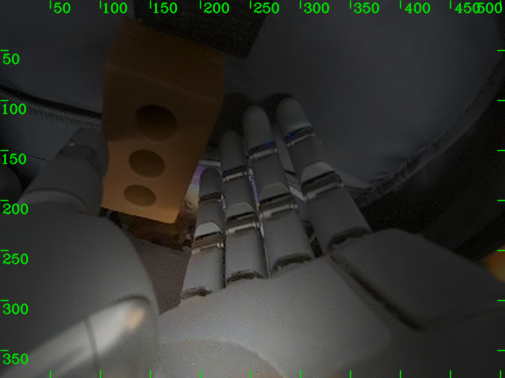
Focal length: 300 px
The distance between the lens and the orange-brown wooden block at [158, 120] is 14.7 cm.
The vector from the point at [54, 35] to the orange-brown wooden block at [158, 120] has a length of 6.4 cm.
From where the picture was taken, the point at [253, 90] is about 16.9 cm away.
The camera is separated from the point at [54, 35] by 13.8 cm.
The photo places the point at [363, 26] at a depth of 14.0 cm.
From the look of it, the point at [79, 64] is 15.1 cm from the camera.
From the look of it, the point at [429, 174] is 20.0 cm from the camera.
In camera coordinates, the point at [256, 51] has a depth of 15.1 cm.
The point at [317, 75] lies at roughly 15.9 cm from the camera.
